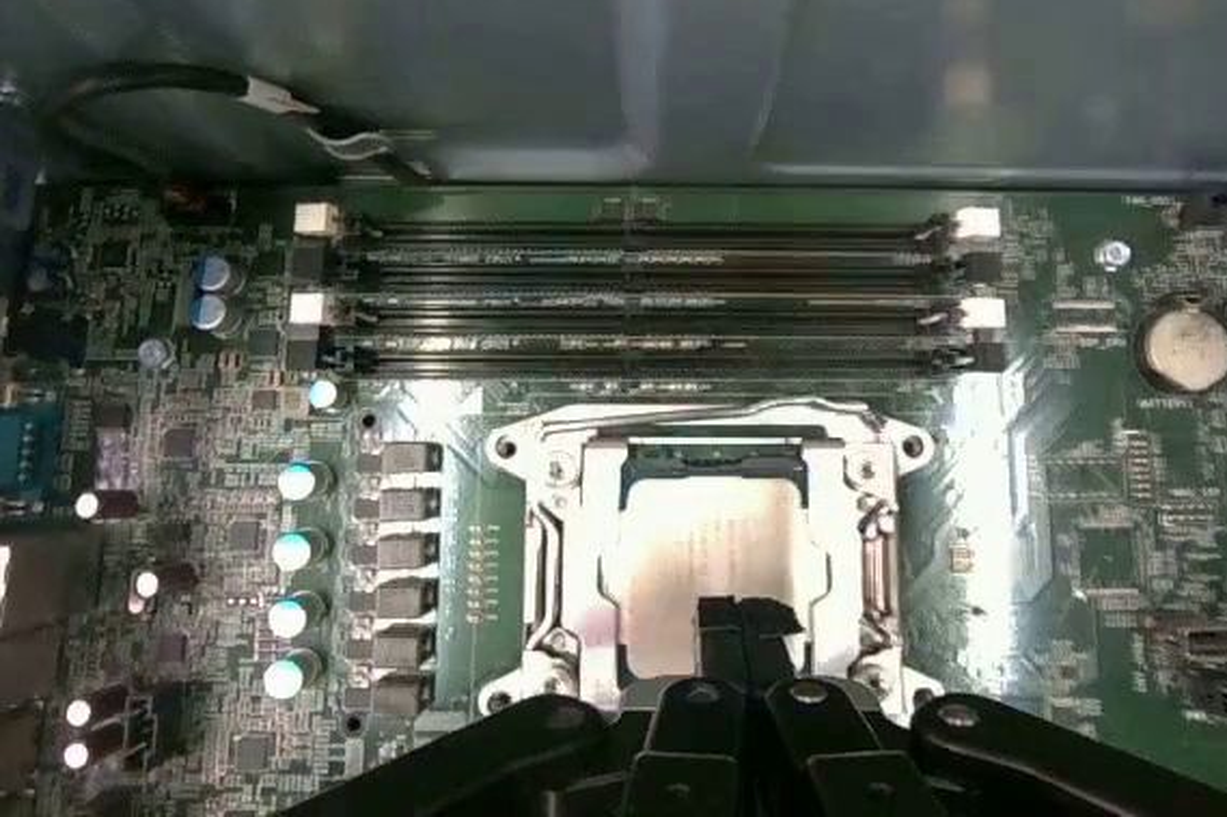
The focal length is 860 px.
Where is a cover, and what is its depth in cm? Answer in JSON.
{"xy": [566, 537], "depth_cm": 18.9}
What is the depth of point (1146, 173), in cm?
20.5
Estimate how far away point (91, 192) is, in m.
0.203
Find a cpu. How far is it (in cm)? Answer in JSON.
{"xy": [691, 546], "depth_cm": 18.7}
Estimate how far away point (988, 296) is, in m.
0.189
